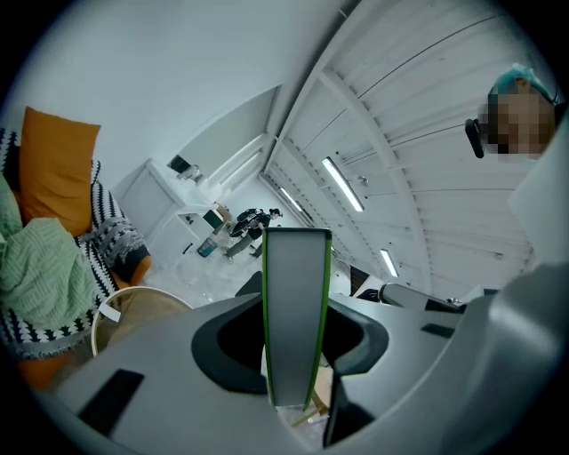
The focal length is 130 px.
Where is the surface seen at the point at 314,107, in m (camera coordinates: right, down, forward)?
(0.429, -1.869, 1.665)

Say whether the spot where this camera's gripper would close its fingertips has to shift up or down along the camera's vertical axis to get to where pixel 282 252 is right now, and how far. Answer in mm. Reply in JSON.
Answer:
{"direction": "up", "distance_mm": 38}

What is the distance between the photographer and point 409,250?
7.741 ft

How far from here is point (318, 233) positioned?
82 mm

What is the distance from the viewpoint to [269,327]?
0.079 meters

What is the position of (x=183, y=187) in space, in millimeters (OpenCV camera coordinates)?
(-1021, -398, 1106)

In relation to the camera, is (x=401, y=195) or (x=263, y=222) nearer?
(x=401, y=195)

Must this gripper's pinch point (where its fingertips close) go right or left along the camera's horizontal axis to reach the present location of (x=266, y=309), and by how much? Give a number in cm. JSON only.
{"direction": "left", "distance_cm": 2.1}

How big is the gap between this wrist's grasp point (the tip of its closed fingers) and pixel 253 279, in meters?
1.088

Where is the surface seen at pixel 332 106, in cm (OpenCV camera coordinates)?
(64.4, -169.6, 144.0)

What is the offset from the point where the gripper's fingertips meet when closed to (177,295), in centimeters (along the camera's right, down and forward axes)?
(-106.2, 60.7, 88.6)

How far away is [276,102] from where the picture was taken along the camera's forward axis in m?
1.645

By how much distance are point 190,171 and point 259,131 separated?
5.854 ft

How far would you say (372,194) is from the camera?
2.233m

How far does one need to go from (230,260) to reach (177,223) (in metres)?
2.027

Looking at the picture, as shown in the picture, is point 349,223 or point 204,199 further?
point 349,223

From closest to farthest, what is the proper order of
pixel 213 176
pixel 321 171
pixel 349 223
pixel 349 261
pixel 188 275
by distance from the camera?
pixel 188 275 < pixel 213 176 < pixel 321 171 < pixel 349 223 < pixel 349 261

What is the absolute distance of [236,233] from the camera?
107.30 inches

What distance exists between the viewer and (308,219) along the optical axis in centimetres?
516.7

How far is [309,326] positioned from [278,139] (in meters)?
3.336

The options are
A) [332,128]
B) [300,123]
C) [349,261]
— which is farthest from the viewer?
[349,261]

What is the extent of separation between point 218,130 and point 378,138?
1964mm

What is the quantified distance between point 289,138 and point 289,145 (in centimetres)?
16.4

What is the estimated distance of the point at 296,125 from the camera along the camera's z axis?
2.263m

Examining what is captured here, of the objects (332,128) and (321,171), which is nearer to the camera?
(332,128)

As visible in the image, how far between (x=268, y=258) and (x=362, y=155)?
2.365 m

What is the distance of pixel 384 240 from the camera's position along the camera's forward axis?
292.9 cm
